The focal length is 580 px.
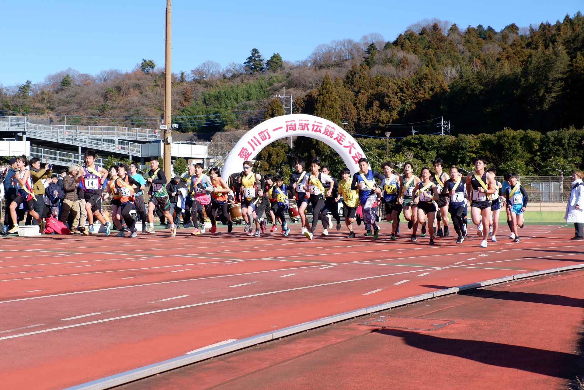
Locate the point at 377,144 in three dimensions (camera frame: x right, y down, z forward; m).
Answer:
(10.88, -6.47, 74.00)

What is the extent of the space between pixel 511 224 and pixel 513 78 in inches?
2257

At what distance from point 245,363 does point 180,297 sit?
2653 millimetres

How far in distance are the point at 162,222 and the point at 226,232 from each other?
4716mm

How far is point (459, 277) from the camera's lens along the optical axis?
27.6 feet

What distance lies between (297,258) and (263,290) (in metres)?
3.50

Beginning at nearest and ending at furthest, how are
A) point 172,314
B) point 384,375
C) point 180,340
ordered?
point 384,375, point 180,340, point 172,314

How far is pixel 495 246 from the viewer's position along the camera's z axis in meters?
13.5

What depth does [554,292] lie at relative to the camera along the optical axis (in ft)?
23.5

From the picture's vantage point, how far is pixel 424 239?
1546 centimetres

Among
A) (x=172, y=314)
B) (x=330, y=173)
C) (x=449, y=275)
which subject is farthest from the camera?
(x=330, y=173)

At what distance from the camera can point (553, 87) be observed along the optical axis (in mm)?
59969

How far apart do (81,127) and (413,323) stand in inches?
2988

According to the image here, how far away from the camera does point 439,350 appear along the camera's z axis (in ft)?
14.8

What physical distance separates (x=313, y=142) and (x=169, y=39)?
38192 mm

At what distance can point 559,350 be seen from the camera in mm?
4504

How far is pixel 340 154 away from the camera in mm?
25344

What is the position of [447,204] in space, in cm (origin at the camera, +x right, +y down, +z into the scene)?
(381, 24, 1430)

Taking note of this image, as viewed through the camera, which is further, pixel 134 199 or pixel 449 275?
pixel 134 199

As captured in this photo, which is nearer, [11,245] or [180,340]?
[180,340]

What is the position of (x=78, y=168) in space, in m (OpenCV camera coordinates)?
(-5.75, -0.70, 15.70)

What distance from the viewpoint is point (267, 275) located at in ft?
27.8
